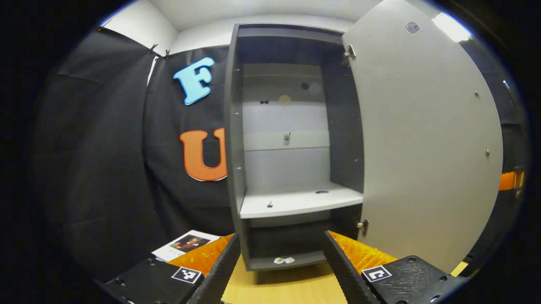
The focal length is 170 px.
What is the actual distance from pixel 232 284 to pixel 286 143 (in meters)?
0.63

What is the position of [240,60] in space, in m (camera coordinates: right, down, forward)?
(-0.111, -0.364, 0.491)

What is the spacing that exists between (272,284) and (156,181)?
2.608 ft

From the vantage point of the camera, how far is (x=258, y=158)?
0.62 m

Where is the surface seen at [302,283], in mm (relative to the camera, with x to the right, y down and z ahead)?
(94, 489, 375)

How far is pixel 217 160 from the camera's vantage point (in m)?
0.79

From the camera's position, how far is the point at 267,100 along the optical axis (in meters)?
0.63

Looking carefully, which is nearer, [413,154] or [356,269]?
[356,269]

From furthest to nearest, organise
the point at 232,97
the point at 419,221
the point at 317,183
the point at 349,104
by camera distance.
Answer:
the point at 317,183, the point at 349,104, the point at 232,97, the point at 419,221

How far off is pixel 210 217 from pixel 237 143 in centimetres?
55.8

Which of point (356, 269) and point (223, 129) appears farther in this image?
point (223, 129)

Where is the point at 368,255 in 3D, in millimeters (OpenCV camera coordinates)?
(70, 85, 82)

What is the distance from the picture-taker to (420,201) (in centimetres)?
20.5

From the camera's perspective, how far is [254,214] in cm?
34.3

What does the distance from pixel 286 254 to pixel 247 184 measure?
322mm

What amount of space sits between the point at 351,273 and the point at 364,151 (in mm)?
410

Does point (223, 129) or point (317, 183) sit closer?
point (317, 183)

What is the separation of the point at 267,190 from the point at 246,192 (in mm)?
75

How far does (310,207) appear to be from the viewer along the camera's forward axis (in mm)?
355

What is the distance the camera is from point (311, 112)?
0.64 metres

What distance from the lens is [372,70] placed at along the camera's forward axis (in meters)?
0.32

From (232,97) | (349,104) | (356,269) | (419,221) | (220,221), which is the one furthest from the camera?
(220,221)

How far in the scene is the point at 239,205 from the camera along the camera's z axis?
367mm
